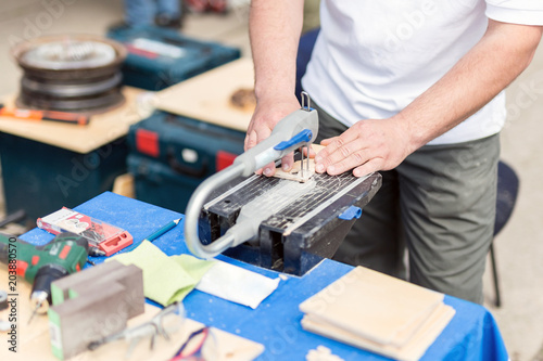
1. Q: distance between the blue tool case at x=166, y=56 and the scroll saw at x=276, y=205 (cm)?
195.0 cm
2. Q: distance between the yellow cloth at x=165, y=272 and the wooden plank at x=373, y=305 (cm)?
39.7 cm
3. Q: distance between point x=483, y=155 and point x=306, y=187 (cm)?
55.4 cm
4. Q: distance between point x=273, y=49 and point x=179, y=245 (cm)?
58.3 cm
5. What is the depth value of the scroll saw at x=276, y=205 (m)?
About 2.153 m from the camera.
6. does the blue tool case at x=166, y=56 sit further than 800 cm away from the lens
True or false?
false
